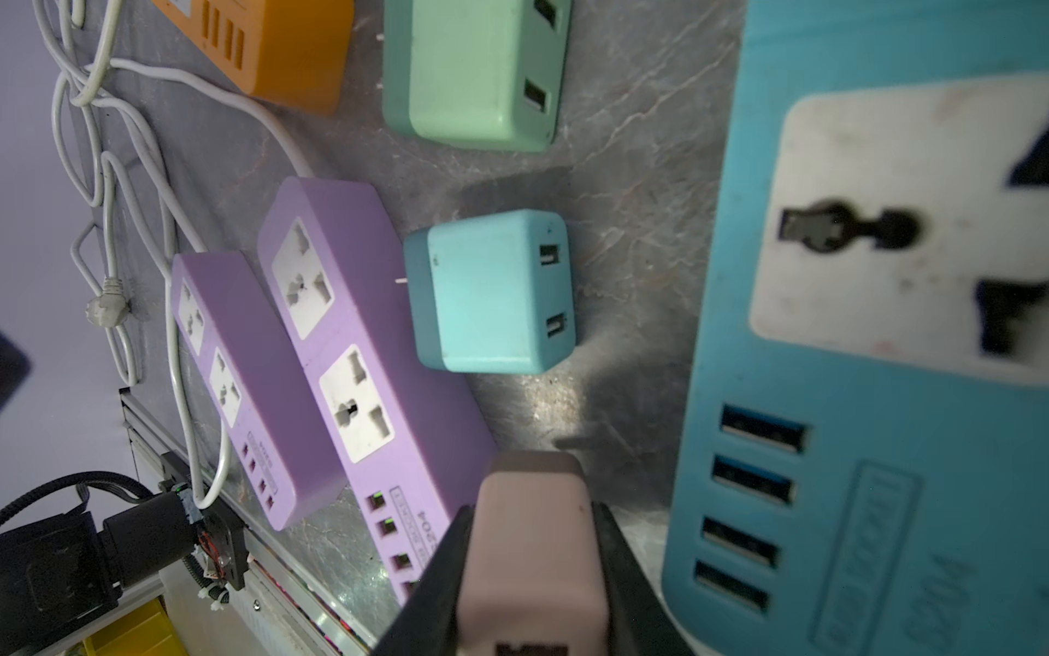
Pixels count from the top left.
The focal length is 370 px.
Question: Does the plug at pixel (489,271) measure under 4.2 in across?
Answer: Yes

Question: right or left: where does the blue power strip have to go to get to the plug?
Answer: Left

Question: quick one: in the image, would the blue power strip go down or up to get to the plug?
Answer: Up

